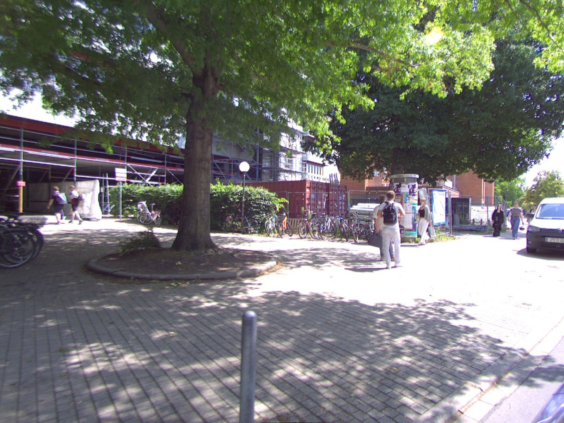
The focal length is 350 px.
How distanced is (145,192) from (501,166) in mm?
24565

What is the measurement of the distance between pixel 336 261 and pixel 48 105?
22.9ft

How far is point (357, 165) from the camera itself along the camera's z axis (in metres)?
35.0

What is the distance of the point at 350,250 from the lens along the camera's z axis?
1078 centimetres

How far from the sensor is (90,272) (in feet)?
21.0

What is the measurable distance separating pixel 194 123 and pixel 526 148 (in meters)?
30.9

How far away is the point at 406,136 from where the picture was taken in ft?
85.9

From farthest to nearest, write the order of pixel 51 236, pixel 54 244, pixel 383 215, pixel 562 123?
pixel 562 123 > pixel 51 236 > pixel 54 244 > pixel 383 215

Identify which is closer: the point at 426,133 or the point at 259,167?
the point at 426,133

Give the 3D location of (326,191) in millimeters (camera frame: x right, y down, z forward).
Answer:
(2518, -1059, 19503)

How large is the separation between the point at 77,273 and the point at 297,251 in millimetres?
5419

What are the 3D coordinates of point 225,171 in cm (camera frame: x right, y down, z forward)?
(-511, -345, 3188)

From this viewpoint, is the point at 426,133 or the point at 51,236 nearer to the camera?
the point at 51,236

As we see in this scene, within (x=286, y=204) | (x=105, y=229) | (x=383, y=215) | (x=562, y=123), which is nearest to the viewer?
(x=383, y=215)

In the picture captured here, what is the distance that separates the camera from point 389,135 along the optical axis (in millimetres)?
23647

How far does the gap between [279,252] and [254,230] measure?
6.62 m

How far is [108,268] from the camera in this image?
6.42 meters

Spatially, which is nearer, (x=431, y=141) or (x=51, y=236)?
(x=51, y=236)

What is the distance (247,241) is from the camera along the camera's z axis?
12.5m

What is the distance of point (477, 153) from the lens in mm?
26198

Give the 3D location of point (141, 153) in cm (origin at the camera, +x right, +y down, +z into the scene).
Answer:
(-1148, -456, 2899)

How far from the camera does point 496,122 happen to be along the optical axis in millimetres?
21669

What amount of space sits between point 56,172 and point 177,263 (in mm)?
30470
